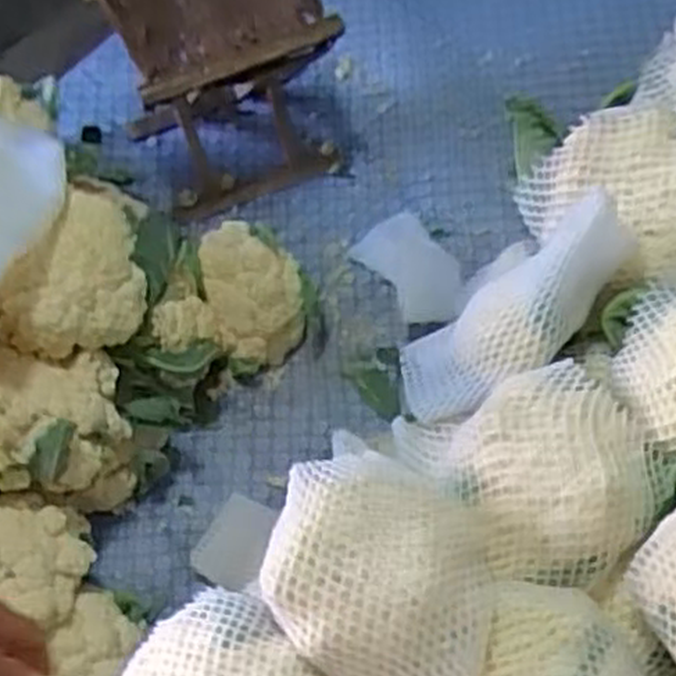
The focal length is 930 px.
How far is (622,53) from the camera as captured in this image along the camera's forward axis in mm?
1460

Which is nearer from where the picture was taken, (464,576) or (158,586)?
(464,576)

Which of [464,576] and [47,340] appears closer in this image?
[464,576]

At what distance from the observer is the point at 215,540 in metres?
1.111

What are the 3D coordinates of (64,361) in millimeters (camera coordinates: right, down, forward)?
(-304, 31, 1060)

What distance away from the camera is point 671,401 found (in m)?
0.875

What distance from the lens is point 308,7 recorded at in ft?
4.028

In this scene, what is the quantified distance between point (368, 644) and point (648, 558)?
266mm

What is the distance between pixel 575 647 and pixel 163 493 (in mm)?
594

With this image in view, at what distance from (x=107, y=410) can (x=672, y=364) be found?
2.035 feet

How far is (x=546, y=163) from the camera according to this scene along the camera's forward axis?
1049 mm

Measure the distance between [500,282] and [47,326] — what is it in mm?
486

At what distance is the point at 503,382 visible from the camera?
0.952 meters

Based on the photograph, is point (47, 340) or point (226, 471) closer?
point (47, 340)

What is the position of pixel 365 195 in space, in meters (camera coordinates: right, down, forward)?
(0.041, -0.196, 1.400)

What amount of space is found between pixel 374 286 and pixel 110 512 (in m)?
0.473

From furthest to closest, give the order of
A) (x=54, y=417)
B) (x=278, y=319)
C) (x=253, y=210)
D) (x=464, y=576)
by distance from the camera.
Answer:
(x=253, y=210), (x=278, y=319), (x=54, y=417), (x=464, y=576)

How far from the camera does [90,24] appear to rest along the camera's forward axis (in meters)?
2.130

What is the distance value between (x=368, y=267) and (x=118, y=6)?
1.462 feet

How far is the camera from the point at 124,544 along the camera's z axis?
1.153 m

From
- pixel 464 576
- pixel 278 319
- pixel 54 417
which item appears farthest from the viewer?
pixel 278 319

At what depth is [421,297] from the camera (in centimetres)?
130.5

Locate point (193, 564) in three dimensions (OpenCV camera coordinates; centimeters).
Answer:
(-17.6, 27.5, 110.5)
